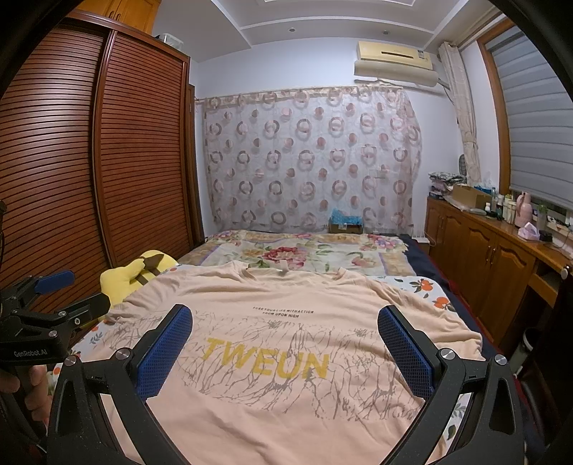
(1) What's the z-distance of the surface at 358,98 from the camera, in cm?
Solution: 172.3 centimetres
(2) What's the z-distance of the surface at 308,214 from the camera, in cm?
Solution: 221.9 centimetres
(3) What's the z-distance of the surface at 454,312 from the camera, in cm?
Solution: 31.8 centimetres
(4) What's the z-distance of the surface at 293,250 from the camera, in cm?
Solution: 134.6 centimetres
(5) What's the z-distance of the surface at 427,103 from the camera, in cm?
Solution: 156.6 centimetres
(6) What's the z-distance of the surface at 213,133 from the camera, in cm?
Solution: 211.5 centimetres
